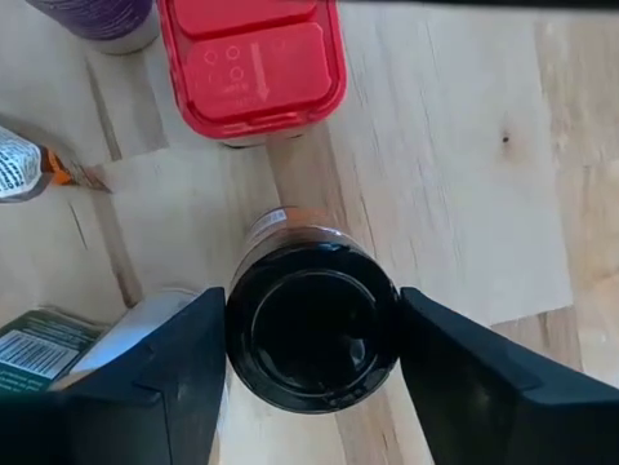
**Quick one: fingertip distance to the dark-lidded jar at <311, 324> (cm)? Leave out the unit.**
1.7

